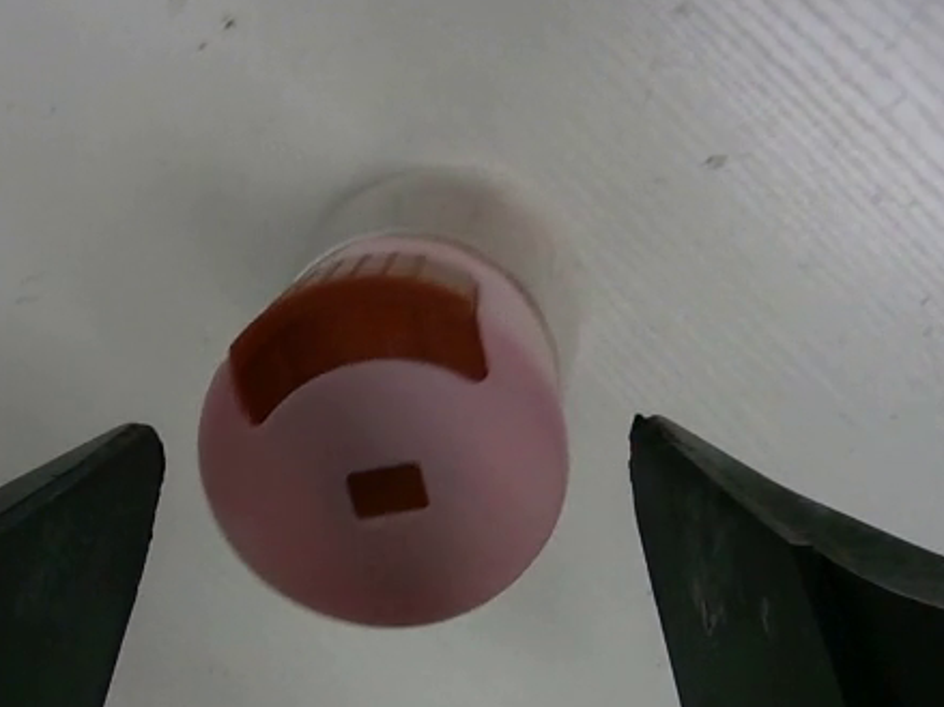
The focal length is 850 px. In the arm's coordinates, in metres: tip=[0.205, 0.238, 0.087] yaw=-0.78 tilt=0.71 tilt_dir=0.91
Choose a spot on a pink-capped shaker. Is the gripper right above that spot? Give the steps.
Pink-capped shaker: at (381, 473)
Where the gripper would land: (393, 438)
Gap right in the image: about 0.005 m
Gap up in the image: about 0.009 m, after correcting for the viewing angle (in raw pixels, the point is below the landing spot)
Image right, in the arm's axes = (cos(yaw), sin(yaw)) = (cos(-0.78), sin(-0.78)) = (0.711, -0.703)
Image up, in the arm's axes = (-sin(yaw), cos(yaw)) = (0.703, 0.711)
Move = gap right * image right + gap up * image up = 0.005 * (0.711, -0.703) + 0.009 * (0.703, 0.711) = (0.010, 0.003) m
Goal = tip + move = (0.205, 0.238) + (0.010, 0.003) = (0.215, 0.241) m
Length of the move = sqrt(0.010^2 + 0.003^2) = 0.010 m
Lined up (within 0.02 m)? 0.010 < 0.02, so yes
